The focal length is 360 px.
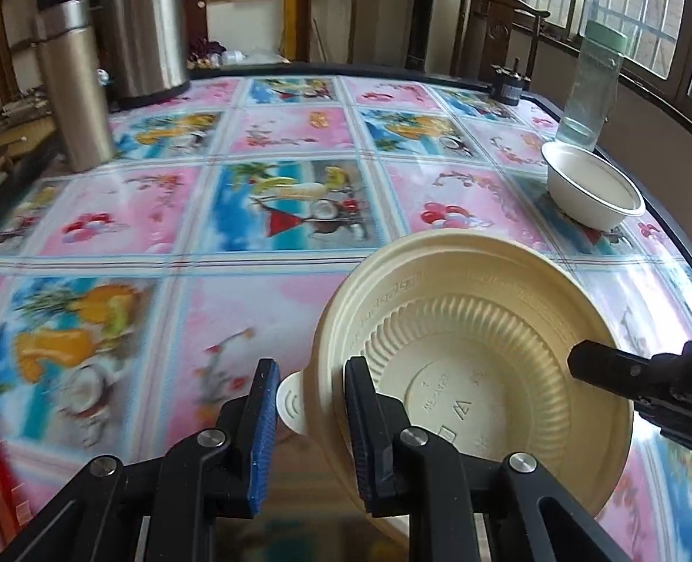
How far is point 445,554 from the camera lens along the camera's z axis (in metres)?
0.046

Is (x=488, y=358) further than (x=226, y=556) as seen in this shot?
Yes

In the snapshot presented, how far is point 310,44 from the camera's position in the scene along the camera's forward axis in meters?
1.902

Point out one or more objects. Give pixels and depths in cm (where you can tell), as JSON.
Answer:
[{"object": "larger steel urn", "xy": [146, 18], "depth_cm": 34.1}, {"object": "cream plate", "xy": [475, 359], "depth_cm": 16.8}, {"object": "clear bottle", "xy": [592, 88]}, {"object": "white bowl", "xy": [592, 188]}, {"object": "steel flask", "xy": [73, 83], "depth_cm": 23.4}]

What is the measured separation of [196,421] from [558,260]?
28.2cm

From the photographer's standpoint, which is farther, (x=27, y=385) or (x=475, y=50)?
(x=475, y=50)

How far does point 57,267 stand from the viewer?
206 millimetres

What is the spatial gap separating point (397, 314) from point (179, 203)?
0.203 metres

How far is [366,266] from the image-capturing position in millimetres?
146

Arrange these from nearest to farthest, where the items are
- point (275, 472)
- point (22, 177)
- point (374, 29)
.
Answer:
point (275, 472) < point (22, 177) < point (374, 29)

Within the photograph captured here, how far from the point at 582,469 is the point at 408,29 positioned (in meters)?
2.196

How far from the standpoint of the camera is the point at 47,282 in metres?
0.196

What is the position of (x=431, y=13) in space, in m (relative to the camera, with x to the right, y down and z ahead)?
(0.503, -1.424, 1.520)

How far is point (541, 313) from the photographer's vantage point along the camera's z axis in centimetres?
16.4

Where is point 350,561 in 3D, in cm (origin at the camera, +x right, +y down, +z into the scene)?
(0.5, 11.8, 12.0)

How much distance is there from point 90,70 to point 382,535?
0.427m

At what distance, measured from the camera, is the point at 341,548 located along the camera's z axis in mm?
123

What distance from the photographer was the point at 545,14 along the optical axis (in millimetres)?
1115
